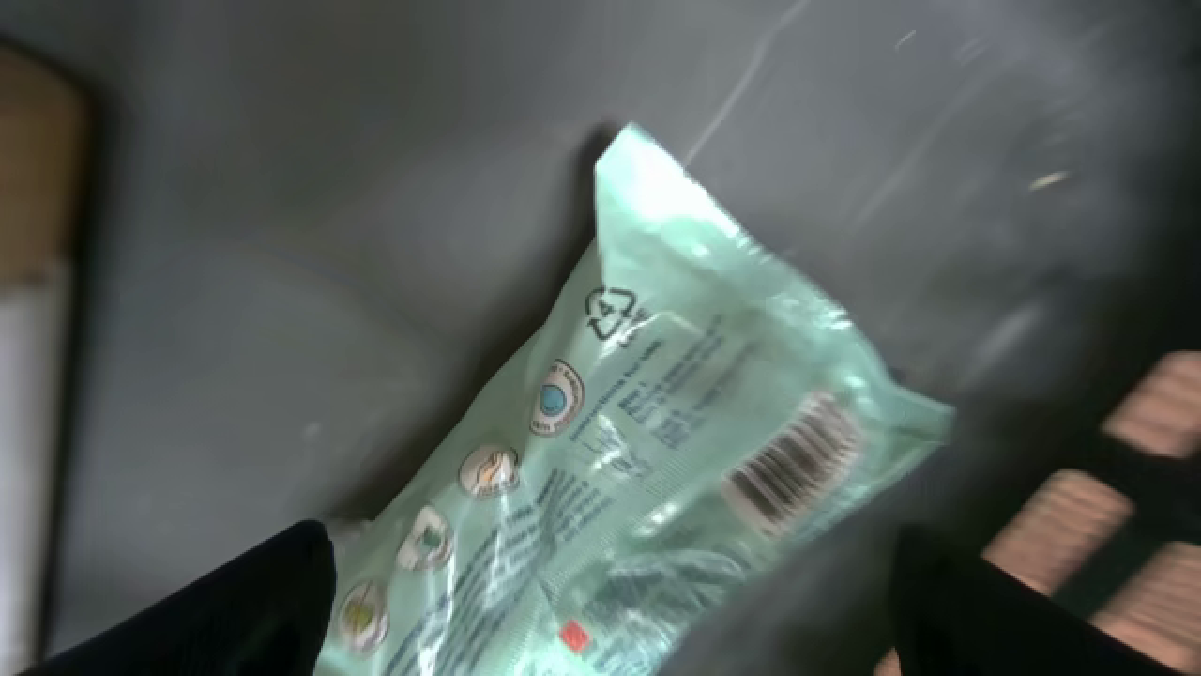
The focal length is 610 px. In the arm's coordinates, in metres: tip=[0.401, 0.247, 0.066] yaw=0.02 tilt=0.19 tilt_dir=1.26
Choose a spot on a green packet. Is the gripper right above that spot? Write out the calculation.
Green packet: pixel (695, 421)
Spot straight below the gripper: (591, 488)
Offset right in the picture ≈ 0.019 m
Offset up in the picture ≈ 0.013 m
Picture right, in the arm's axes = (cos(yaw), sin(yaw)) = (cos(0.02), sin(0.02)) = (1.000, 0.020)
Picture up, in the arm's axes = (-sin(yaw), cos(yaw)) = (-0.020, 1.000)
Move = offset right × picture right + offset up × picture up = 0.019 × (1.000, 0.020) + 0.013 × (-0.020, 1.000) = (0.019, 0.013) m
Goal = tip + move = (0.401, 0.247) + (0.019, 0.013) = (0.420, 0.260) m
Distance to move = √(0.019² + 0.013²) = 0.023 m
Lined up (within 0.02 m)? 0.023 ≥ 0.02, so no
